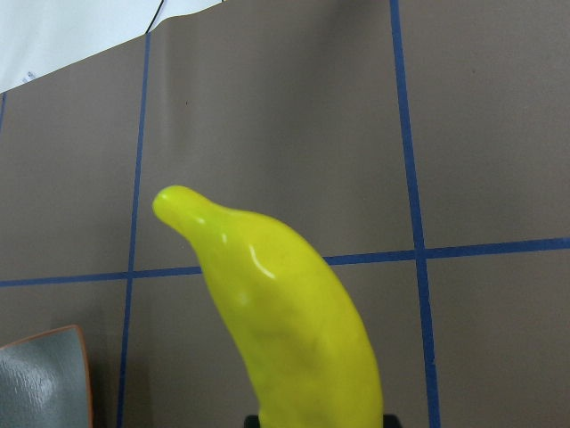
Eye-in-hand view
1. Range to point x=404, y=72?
465 mm
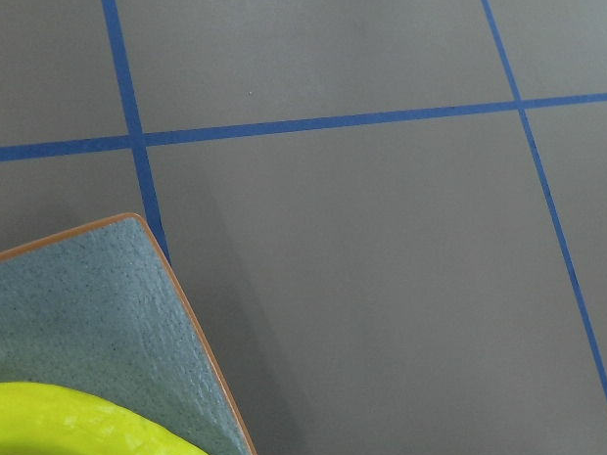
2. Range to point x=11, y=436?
219 mm
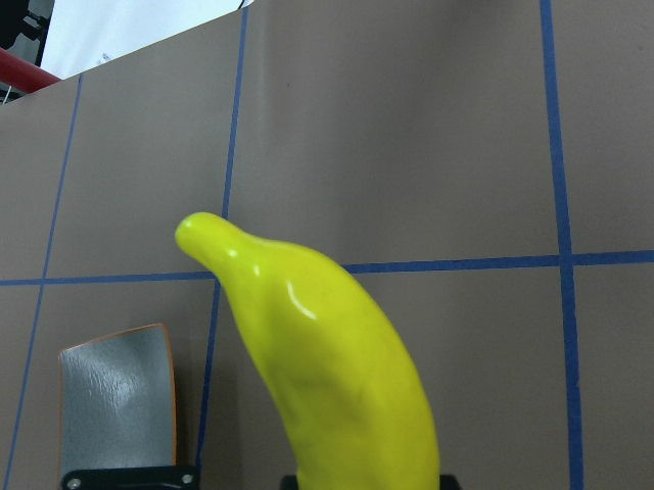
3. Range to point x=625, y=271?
387 mm
